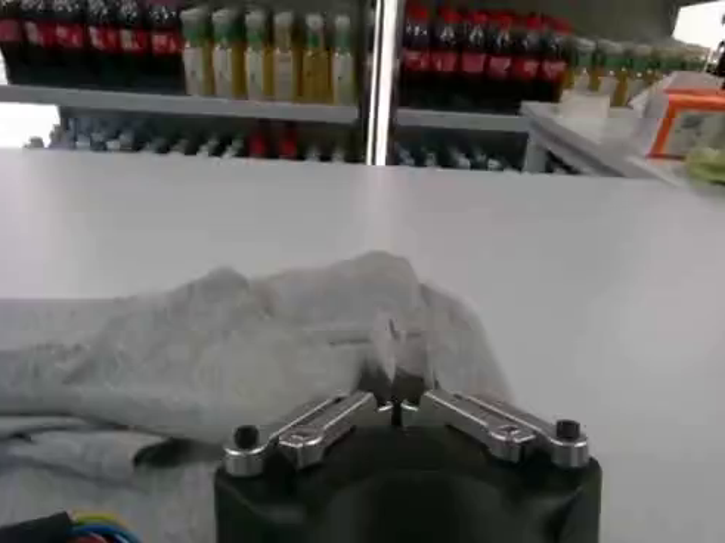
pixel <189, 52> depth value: 1194 mm
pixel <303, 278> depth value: 288 mm
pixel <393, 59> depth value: 1109 mm
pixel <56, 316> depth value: 265 mm
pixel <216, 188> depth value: 468 mm
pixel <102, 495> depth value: 179 mm
